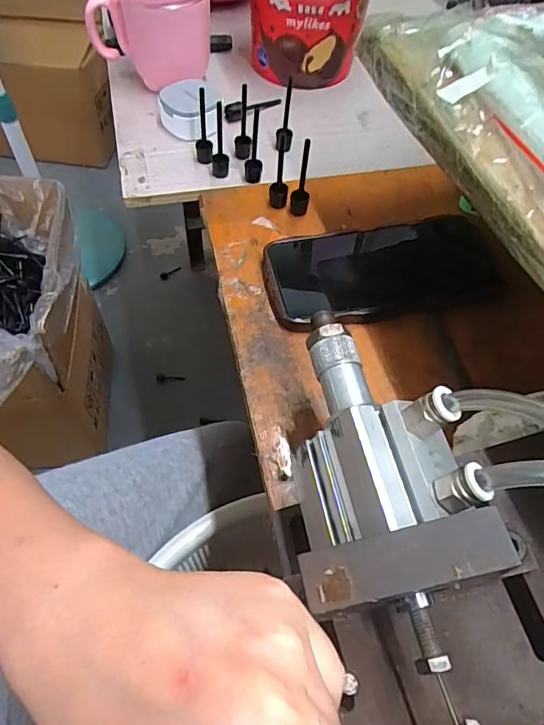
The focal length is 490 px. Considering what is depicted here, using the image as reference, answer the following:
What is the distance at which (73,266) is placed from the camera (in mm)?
704

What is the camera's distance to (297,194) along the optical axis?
1.287 feet

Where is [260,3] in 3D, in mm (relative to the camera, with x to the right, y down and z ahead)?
(-12, -337, 455)

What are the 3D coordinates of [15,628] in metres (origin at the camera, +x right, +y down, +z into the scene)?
(-0.081, 0.084, 0.154)

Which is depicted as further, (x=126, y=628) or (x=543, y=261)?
(x=543, y=261)

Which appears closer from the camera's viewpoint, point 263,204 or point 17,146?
point 263,204

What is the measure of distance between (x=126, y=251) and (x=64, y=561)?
1247mm

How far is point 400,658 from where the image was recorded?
215mm

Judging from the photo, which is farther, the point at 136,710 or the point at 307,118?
the point at 307,118

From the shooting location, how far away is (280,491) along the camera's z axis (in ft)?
0.919

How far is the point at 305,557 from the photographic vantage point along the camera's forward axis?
17.6 cm

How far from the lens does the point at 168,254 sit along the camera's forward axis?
4.355 ft

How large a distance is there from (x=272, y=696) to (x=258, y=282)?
0.900ft

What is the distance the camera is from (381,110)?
1.570 feet

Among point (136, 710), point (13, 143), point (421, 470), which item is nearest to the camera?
point (136, 710)

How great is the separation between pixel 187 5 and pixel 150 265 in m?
0.919

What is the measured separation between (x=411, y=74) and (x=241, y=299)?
0.171 metres

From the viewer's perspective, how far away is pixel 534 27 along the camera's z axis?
0.272 m

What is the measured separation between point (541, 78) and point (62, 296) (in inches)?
23.26

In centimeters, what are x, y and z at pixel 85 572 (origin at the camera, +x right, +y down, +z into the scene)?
(-6.3, 7.1, 16.5)

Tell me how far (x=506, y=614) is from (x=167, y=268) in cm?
120.0

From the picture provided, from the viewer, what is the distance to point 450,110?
25.2 cm

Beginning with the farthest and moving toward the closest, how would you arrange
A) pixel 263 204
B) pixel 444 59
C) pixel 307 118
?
pixel 307 118
pixel 263 204
pixel 444 59
